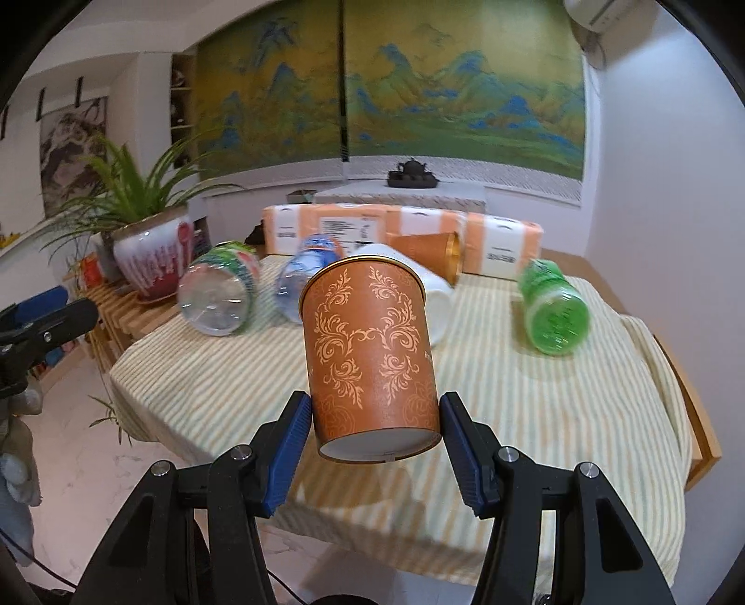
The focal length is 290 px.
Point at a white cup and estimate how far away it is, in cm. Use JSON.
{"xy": [438, 301], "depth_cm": 22.7}
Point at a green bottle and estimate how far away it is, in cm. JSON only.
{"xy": [557, 316], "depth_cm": 22.1}
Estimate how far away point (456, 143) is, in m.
1.38
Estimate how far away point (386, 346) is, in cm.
11.2
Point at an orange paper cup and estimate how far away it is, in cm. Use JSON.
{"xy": [436, 251], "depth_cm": 33.0}
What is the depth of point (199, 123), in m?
1.72
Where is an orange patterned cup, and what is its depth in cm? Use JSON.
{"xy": [368, 356], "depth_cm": 10.9}
